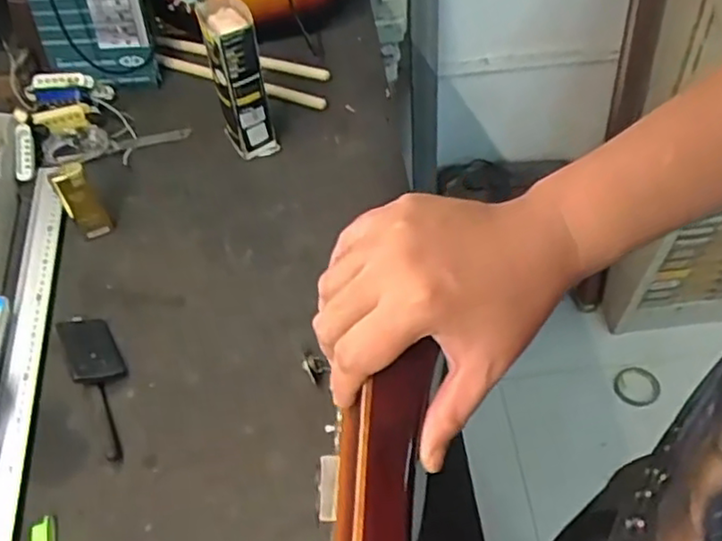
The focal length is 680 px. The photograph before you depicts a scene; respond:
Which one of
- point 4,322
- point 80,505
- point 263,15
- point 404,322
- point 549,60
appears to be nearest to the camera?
point 404,322

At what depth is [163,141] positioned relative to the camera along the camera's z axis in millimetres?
920

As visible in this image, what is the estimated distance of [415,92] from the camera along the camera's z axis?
1342 mm

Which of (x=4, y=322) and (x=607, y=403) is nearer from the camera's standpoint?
(x=4, y=322)

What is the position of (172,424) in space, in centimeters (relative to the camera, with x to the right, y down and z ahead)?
(-18.9, 15.5, 68.2)

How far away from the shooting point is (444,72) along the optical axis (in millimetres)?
1331

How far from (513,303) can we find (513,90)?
1.109 meters

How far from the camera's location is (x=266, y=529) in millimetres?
634

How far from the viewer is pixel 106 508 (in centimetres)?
64.1

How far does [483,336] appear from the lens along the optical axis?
1.192 ft

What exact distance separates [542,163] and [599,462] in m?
0.662

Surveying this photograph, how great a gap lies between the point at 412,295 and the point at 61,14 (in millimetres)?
760

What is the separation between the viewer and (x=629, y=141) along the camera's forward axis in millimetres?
401

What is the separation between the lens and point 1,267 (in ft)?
2.517

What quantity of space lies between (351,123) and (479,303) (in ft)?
2.013

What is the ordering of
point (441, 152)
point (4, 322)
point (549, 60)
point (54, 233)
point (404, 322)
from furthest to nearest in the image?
point (441, 152), point (549, 60), point (54, 233), point (4, 322), point (404, 322)

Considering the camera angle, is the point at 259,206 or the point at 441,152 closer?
the point at 259,206

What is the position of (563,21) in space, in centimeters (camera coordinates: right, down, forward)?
(37.8, -46.5, 127.8)

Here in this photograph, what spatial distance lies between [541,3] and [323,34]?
46.5 centimetres

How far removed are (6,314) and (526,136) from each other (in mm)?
1090

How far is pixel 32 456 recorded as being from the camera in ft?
2.189

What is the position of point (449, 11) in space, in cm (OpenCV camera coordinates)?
(16.0, -47.3, 124.2)

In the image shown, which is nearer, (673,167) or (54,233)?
(673,167)
